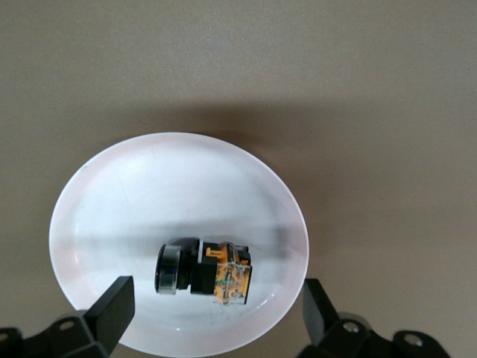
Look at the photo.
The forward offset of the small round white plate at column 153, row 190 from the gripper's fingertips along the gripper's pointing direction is 5.2 cm.
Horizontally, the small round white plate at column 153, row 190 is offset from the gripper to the left.
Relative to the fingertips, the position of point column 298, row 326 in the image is lower.
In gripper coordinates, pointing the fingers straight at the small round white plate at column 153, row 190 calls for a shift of 5.2 cm left and 4.7 cm up.
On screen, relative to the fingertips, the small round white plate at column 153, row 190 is higher.
